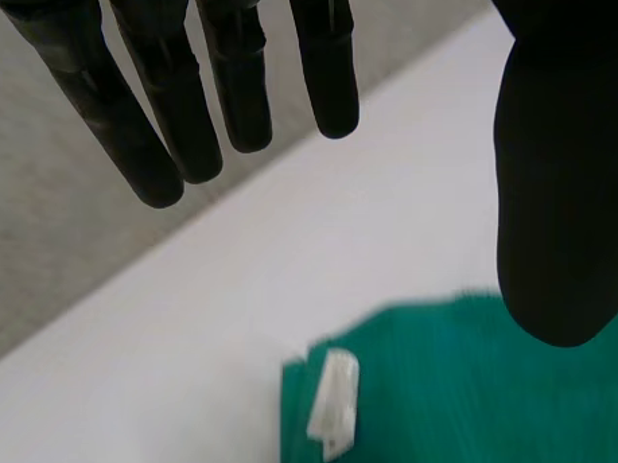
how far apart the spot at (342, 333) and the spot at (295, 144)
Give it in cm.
40.8
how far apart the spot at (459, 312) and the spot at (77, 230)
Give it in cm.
42.9
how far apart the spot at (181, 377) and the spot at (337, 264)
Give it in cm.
14.7
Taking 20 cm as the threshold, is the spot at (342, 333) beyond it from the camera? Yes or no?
Yes.
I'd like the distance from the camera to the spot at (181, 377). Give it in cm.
38.8
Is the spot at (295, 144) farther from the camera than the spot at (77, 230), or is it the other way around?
spot at (295, 144)
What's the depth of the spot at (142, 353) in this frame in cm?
43.9
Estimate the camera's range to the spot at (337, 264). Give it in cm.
42.1
